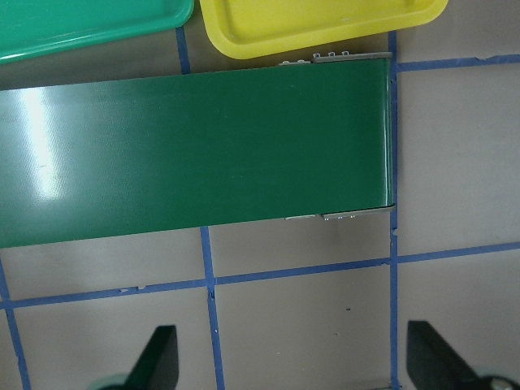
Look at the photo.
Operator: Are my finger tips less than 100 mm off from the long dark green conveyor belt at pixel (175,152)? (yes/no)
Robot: no
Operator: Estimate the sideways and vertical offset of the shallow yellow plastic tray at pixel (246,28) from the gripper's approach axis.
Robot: left 29 mm, up 210 mm
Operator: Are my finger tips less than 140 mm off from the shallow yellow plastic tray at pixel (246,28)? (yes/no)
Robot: no
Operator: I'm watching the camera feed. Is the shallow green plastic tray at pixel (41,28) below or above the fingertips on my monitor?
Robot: above
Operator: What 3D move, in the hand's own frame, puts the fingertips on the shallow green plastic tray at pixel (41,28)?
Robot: left 244 mm, up 206 mm, forward 257 mm
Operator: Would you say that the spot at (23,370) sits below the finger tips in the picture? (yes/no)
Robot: yes
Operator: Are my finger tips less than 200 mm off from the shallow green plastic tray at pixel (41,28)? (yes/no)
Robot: no
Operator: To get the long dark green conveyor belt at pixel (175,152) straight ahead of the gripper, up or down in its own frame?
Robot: up
